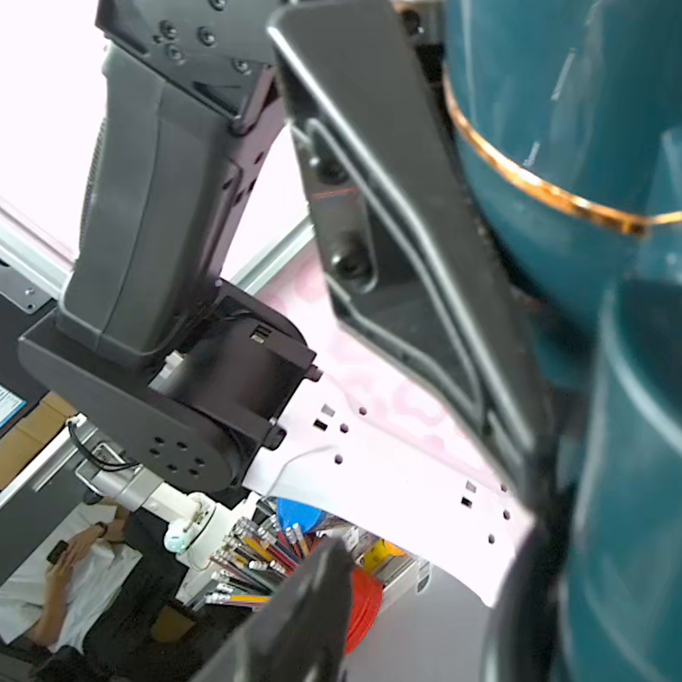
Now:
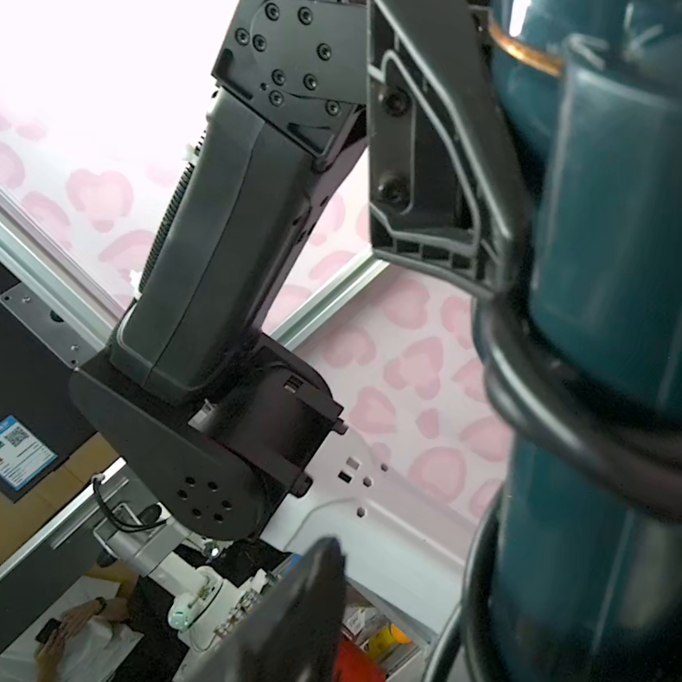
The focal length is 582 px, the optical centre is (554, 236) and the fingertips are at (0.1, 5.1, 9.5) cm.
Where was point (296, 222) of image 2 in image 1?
[226, 186]
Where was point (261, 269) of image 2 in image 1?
[199, 234]
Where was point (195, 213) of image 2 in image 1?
[113, 179]
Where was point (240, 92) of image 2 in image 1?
[131, 46]
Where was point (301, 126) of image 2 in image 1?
[208, 85]
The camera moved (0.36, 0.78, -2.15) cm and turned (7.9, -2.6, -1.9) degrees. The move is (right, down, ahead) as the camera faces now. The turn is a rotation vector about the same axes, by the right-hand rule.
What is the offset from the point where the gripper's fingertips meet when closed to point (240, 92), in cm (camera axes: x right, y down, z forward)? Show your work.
Same point in image 1: (131, 46)
Lens distortion: small, but non-square pixels can throw off triangulation
Depth ≈ 26.4 cm
Right of the camera ≈ -14.3 cm
Down from the camera ≈ -6.1 cm
From the fingertips = (right, down, depth) − fingertips = (-14.3, -6.1, 26.4) − (0.1, 5.1, 9.5) = (-14.4, -11.2, 16.9) cm
If I closed now, would that point be between the fingertips? no
